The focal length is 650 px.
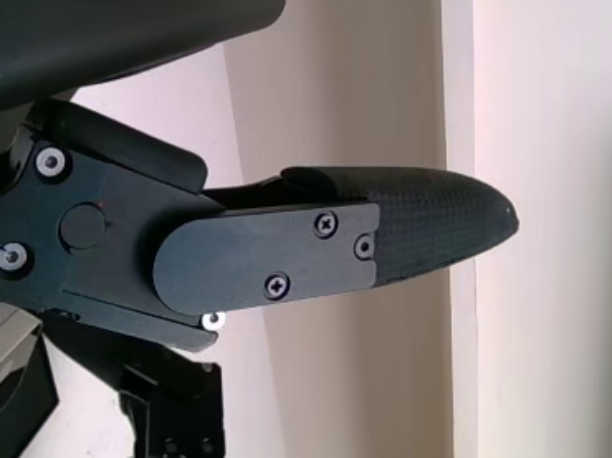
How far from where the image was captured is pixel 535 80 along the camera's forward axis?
1.696ft

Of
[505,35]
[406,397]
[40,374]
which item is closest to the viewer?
[40,374]

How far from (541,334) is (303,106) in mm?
301

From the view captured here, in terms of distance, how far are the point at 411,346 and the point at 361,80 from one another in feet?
0.85

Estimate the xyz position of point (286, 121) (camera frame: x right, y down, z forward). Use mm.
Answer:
(-17, -93, 556)

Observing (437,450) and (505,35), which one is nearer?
(505,35)

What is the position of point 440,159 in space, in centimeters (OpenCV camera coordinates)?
(10.1, -5.4, 50.4)

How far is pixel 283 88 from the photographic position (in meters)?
0.54

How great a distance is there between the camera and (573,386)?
65.3 centimetres

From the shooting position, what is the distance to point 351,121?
0.54 m

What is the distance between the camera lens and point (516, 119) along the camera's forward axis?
0.53 meters

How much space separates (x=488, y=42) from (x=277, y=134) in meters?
0.19

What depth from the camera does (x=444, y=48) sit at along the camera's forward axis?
451 millimetres

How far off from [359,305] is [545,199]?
7.23 inches

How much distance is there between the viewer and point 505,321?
61.7 centimetres

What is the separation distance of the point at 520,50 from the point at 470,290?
0.636ft

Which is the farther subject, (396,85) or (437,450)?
(437,450)

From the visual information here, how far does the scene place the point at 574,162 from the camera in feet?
1.81

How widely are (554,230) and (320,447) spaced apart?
31.8cm

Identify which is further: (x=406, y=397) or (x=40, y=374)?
(x=406, y=397)

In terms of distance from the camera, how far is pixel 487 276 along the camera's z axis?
59.5 cm

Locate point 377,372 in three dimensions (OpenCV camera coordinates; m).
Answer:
(0.066, 0.136, 0.650)

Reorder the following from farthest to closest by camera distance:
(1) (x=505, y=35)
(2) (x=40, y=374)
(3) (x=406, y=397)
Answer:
(3) (x=406, y=397) → (1) (x=505, y=35) → (2) (x=40, y=374)
